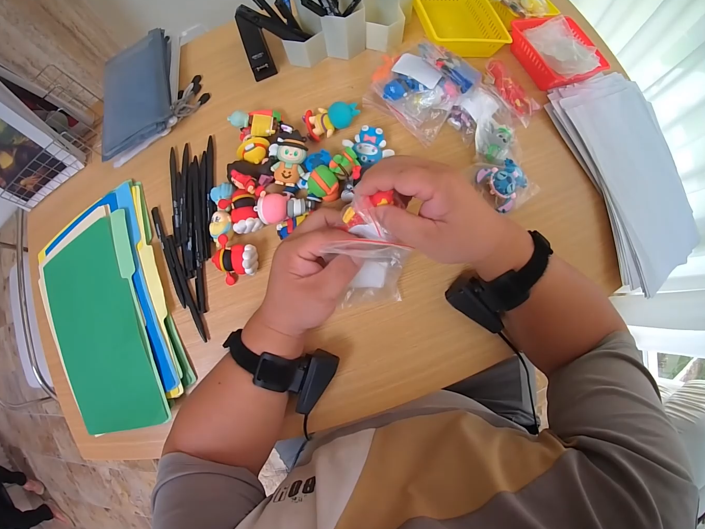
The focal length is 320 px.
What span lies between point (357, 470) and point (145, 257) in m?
0.354

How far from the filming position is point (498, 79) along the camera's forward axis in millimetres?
335

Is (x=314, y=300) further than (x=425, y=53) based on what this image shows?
No

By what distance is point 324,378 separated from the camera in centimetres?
32.1

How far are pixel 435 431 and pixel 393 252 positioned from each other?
18.8cm

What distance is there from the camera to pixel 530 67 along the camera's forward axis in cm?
35.3

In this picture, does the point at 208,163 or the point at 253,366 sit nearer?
the point at 253,366

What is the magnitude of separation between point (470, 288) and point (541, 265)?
0.253ft

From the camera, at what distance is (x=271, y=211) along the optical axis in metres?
0.340

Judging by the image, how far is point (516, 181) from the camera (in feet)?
1.085

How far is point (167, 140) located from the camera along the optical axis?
0.381 m

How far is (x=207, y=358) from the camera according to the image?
352 mm

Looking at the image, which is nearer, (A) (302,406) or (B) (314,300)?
(B) (314,300)

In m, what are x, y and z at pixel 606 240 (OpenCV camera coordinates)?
(0.353, -0.029, 0.340)

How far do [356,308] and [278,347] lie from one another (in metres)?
0.097

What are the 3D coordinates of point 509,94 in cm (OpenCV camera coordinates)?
(20.7, -22.1, 34.1)

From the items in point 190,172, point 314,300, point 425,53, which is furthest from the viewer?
point 190,172

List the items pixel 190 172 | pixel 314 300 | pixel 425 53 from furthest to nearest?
1. pixel 190 172
2. pixel 425 53
3. pixel 314 300

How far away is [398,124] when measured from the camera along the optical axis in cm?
36.4

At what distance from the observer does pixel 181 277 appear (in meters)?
0.356

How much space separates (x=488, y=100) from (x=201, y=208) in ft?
1.245

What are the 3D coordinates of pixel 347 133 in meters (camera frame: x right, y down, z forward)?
(-0.006, -0.158, 0.365)

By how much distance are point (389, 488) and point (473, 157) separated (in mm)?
371
